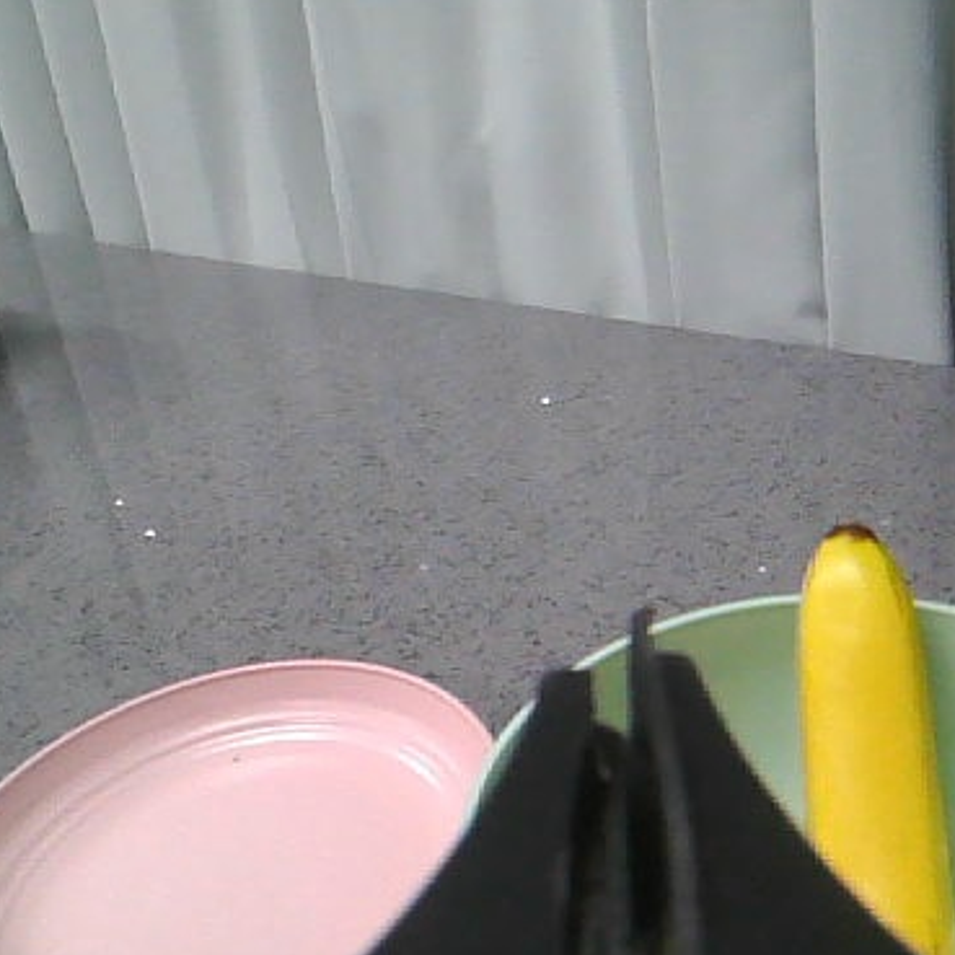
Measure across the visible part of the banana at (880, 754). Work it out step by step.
Actual size ≈ 3.6 cm
Edges: (805, 764), (931, 749)
Apparent size = √((931 − 805)² + (764 − 749)²) = 127 px
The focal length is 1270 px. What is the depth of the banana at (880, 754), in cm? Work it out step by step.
Depth = focal length × actual size ÷ apparent size = 1270 × 3.6 ÷ 127 = 36.0 cm
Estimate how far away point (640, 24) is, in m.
0.814
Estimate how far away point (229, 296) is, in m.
1.078
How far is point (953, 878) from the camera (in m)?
0.387
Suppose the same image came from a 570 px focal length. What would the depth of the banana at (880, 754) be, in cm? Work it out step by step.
Depth = focal length × actual size ÷ apparent size = 570 × 3.6 ÷ 127 = 16.2 cm
